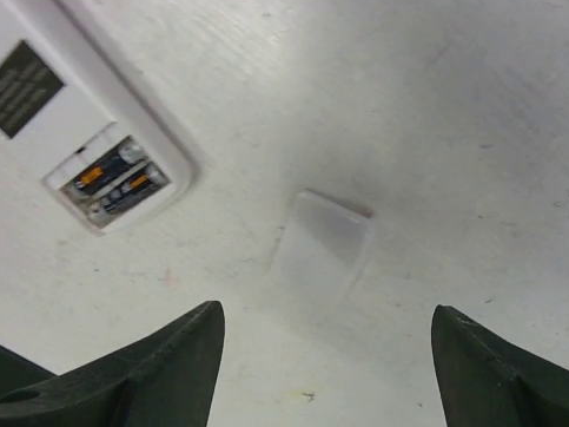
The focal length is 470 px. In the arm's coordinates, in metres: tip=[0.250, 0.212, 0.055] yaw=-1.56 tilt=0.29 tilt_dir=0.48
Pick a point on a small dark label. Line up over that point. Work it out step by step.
Small dark label: pixel (24, 83)
Going straight down, the gripper lands at: (343, 228)
Error right in the picture ~ -0.107 m
Error up in the picture ~ 0.058 m
Picture right, in the arm's axes = (cos(yaw), sin(yaw)) = (cos(-1.56), sin(-1.56)) = (0.011, -1.000)
Picture up, in the arm's axes = (-sin(yaw), cos(yaw)) = (1.000, 0.011)
Move = error right * picture right + error up * picture up = -0.107 * (0.011, -1.000) + 0.058 * (1.000, 0.011) = (0.057, 0.108) m
New position = tip + move = (0.250, 0.212) + (0.057, 0.108) = (0.307, 0.320) m
Length of the move = sqrt(0.057**2 + 0.108**2) = 0.122 m
Lined up to begin with (within 0.02 m)? 0.122 >= 0.02, so no
